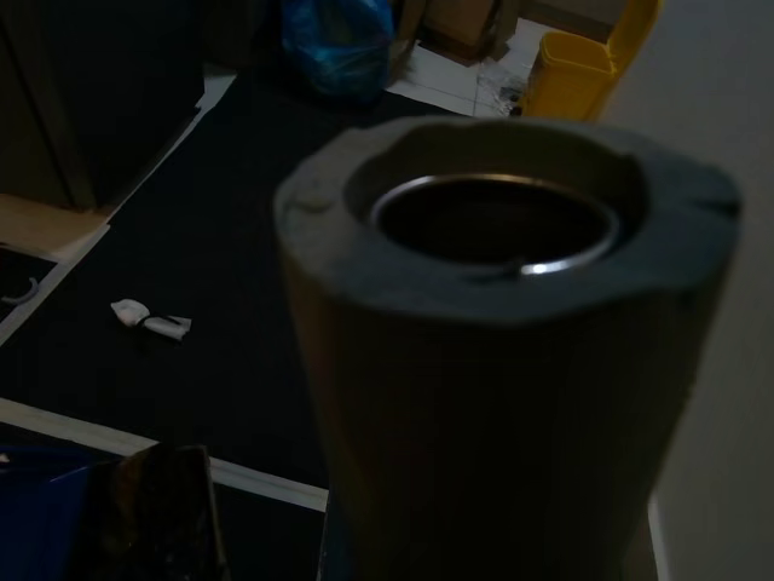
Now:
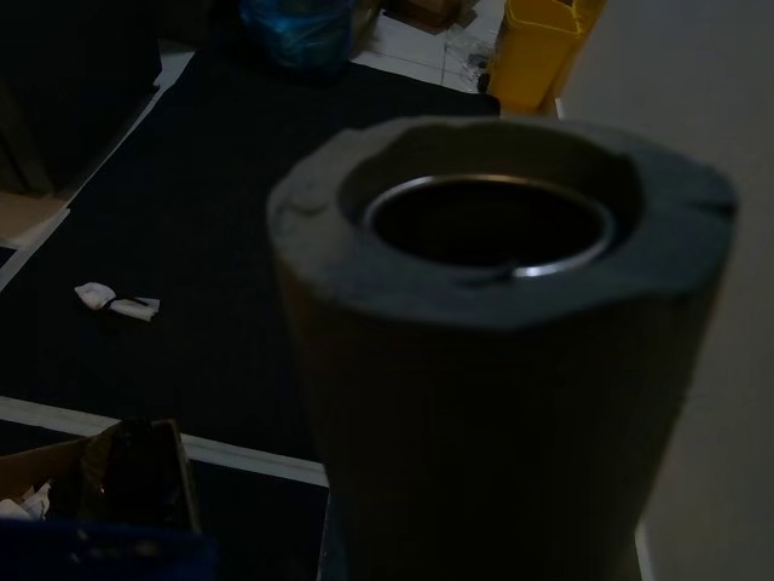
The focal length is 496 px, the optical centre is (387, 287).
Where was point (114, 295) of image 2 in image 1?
[148, 313]
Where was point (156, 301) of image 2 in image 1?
[188, 321]
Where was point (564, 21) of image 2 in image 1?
[598, 60]
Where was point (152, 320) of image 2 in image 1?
[183, 339]
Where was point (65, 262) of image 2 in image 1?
[103, 276]
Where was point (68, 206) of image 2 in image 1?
[108, 222]
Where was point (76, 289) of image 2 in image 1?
[112, 306]
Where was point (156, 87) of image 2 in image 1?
[198, 109]
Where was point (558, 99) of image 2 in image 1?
hidden
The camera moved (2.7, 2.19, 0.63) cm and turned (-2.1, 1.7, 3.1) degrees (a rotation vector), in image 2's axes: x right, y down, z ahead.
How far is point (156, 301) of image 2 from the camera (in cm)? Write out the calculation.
Match in image 1: (188, 321)
Lens distortion: small
With the camera's turn undone = (188, 321) rotated by (2.1, -1.7, -3.1) degrees = (173, 314)
Parallax in x = 173 − 156 = 17 px
Pixels from centre = 173 − 387 = -214 px
Depth = (focal length × move right − pixels from centre × move ahead) / parallax = (496 × 2.7 − (-214) × 0.63) / 17 = (1339.2 − (-134.82)) / 17 = 1474.02 / 17 = 86.7 cm
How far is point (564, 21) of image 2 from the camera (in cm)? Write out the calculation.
Match in image 1: (598, 60)
Lens distortion: small
With the camera's turn undone = (598, 60) rotated by (2.1, -1.7, -3.1) degrees = (571, 30)
Parallax in y = 30 − 21 = 9 px, too small to triangulate
Depth ≈ 147.6 cm
